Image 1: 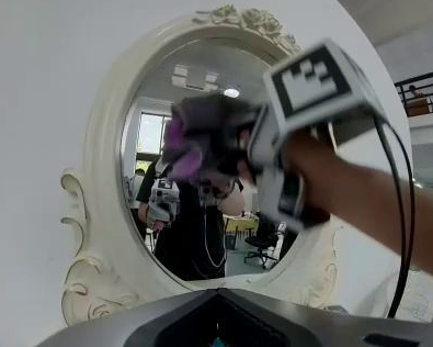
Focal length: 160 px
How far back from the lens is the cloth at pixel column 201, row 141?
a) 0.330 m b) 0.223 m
b
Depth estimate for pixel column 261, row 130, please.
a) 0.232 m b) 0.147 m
b
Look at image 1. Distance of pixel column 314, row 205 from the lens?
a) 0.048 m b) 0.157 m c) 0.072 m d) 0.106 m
b
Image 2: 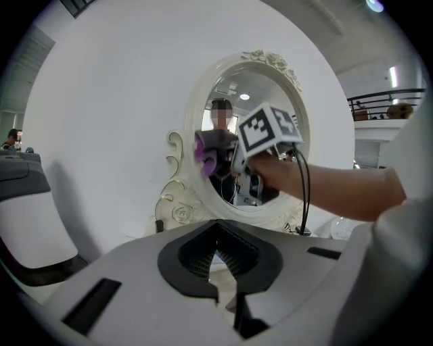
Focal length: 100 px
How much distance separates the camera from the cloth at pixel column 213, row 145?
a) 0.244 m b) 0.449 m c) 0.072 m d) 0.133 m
a
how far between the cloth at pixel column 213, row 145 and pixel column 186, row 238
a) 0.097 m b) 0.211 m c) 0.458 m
b
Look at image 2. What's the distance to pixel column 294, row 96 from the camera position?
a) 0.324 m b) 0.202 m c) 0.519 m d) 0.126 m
a
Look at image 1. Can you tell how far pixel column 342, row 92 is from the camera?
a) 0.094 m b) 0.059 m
a
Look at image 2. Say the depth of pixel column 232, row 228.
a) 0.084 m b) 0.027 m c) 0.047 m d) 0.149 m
a
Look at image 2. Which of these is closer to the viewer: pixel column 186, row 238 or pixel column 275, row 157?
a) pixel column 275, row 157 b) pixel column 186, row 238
b
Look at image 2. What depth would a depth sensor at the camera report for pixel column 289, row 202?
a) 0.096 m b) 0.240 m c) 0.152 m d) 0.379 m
d
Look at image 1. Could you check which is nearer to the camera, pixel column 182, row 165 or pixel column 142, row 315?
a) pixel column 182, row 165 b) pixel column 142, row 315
b
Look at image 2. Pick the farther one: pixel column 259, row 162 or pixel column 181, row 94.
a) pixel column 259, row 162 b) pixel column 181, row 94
b
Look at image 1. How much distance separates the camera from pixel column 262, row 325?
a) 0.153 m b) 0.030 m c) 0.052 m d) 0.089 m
c
